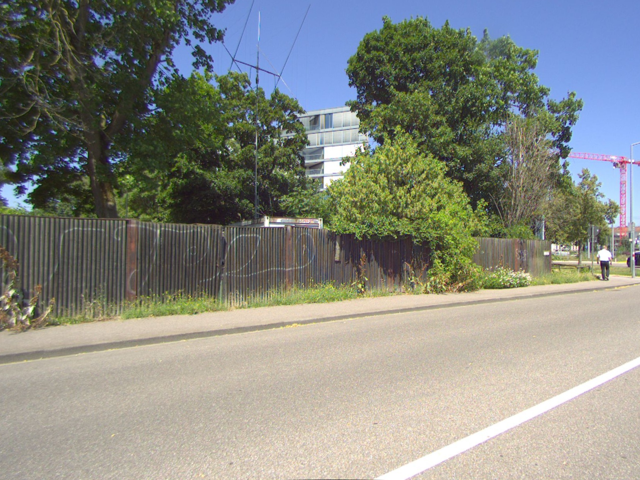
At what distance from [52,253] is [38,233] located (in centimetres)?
44

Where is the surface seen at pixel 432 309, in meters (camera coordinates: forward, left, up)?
(10.00, -2.91, -1.70)

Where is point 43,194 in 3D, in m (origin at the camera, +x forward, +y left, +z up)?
(19.55, 13.26, 2.09)

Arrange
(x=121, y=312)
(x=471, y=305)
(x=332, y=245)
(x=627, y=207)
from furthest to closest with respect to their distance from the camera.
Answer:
1. (x=627, y=207)
2. (x=332, y=245)
3. (x=471, y=305)
4. (x=121, y=312)

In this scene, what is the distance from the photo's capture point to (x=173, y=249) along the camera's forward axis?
934cm

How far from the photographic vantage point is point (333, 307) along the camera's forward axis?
9.47 metres

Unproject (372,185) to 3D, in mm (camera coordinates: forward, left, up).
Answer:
(16387, -2194, 2179)

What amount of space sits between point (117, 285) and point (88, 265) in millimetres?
710

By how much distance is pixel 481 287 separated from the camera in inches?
571

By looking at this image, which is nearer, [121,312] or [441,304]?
[121,312]

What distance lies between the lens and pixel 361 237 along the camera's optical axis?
12628mm

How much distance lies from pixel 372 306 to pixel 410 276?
174 inches

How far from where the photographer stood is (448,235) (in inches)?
563

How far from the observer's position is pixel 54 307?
8.15 m

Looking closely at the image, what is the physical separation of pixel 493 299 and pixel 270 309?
730cm

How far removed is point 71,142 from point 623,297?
2182cm

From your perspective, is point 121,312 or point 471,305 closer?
point 121,312

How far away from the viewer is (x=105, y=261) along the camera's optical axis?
8671 mm

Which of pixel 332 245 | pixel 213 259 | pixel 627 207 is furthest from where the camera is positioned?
pixel 627 207

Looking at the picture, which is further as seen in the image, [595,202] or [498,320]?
[595,202]

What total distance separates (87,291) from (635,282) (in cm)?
2226

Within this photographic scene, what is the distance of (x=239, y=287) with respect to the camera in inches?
405

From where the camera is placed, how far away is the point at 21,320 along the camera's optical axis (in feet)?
24.7
